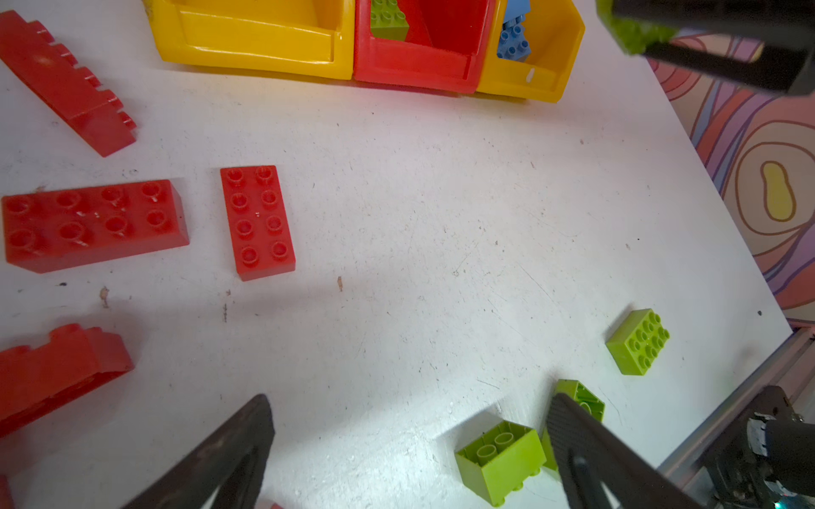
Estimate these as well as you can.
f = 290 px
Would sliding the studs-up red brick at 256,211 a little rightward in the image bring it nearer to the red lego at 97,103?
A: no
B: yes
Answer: A: no
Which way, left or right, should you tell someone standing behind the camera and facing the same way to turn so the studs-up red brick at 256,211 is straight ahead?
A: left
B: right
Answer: A: left
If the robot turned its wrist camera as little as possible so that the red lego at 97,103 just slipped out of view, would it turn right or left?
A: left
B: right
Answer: B: right
